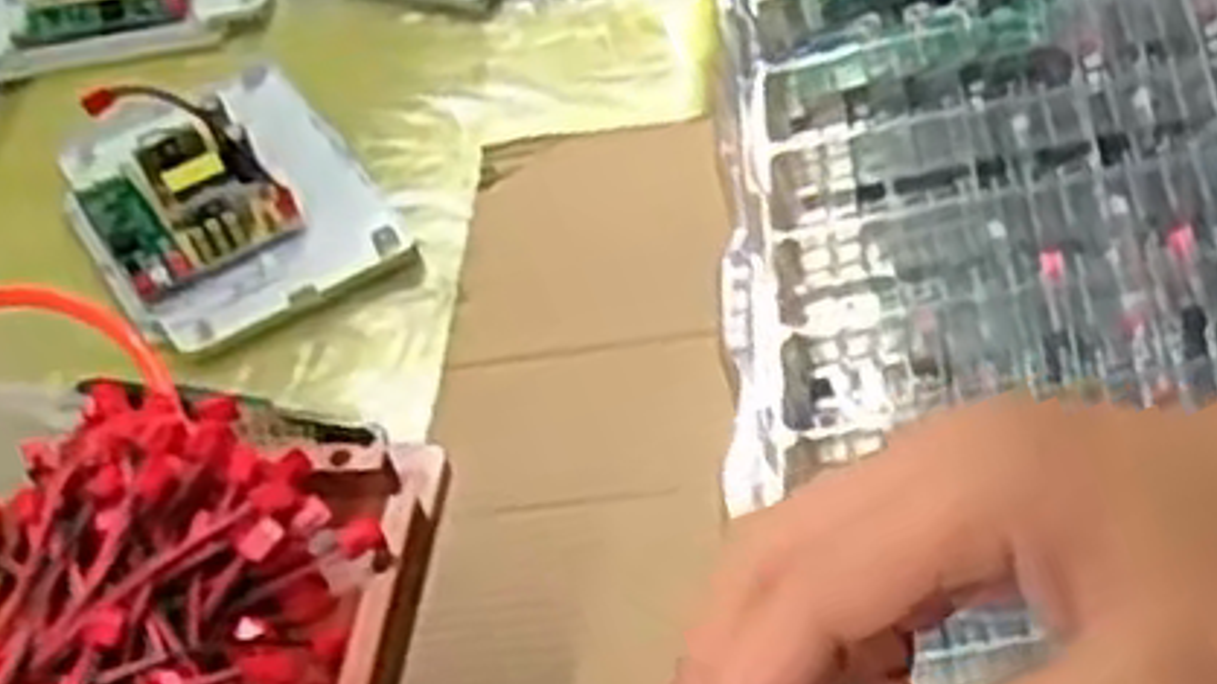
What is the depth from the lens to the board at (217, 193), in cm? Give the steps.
Edges: (89, 257), (343, 138)
Actual size parallel to the image plane ≈ 14.4 cm
Size in pixels = √((343 - 89)² + (257 - 138)²) = 280 px
Focal length ≈ 1770 px
Depth = focal length × actual size / size in pixels = 1770 × 14.4 / 280 = 91.0 cm
